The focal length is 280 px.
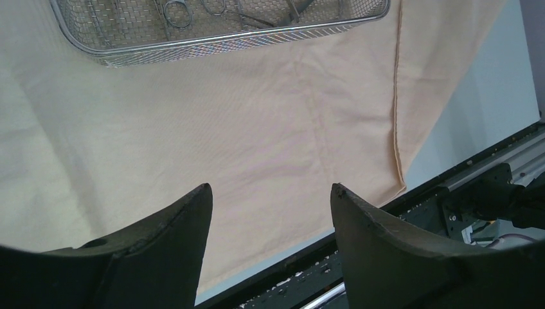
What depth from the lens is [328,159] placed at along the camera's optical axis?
0.38 meters

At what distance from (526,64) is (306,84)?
1.699ft

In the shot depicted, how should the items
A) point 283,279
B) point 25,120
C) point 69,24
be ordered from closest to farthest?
1. point 69,24
2. point 25,120
3. point 283,279

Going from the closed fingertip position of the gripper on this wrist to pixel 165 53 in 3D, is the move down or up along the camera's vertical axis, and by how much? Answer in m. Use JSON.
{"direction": "up", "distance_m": 0.115}

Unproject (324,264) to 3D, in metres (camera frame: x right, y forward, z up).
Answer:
(0.072, 0.389, -0.153)

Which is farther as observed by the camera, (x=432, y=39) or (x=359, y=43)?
(x=432, y=39)

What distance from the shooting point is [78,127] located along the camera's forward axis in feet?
0.89

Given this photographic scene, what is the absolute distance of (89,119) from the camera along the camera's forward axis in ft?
0.90

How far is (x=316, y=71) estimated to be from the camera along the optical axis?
1.227 ft

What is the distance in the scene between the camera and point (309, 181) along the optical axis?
372mm

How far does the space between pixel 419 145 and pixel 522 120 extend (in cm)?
29.9

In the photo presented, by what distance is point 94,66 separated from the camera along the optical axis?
276mm

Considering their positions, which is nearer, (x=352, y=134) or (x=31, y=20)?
(x=31, y=20)

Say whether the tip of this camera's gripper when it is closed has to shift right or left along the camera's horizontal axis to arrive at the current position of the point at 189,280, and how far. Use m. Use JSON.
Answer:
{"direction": "left", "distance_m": 0.032}

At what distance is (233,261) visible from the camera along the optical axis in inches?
13.21

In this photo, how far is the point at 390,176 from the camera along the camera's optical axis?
1.391 ft

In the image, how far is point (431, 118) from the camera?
1.509ft

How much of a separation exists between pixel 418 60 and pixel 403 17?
0.234 ft

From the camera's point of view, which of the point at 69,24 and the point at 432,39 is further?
the point at 432,39

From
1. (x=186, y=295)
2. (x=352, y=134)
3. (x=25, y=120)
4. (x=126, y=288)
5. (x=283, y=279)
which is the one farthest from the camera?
(x=352, y=134)

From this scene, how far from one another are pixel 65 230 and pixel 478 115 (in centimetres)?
64.7

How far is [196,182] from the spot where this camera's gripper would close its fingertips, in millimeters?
189

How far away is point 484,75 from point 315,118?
1.236ft

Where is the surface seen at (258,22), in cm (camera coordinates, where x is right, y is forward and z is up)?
(-1.9, 34.2, 16.5)

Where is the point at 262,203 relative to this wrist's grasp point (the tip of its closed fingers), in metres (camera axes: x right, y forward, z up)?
(-0.013, 0.199, -0.043)

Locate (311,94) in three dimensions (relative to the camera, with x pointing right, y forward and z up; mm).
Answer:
(51, 371, 82)

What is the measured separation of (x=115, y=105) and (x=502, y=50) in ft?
2.21
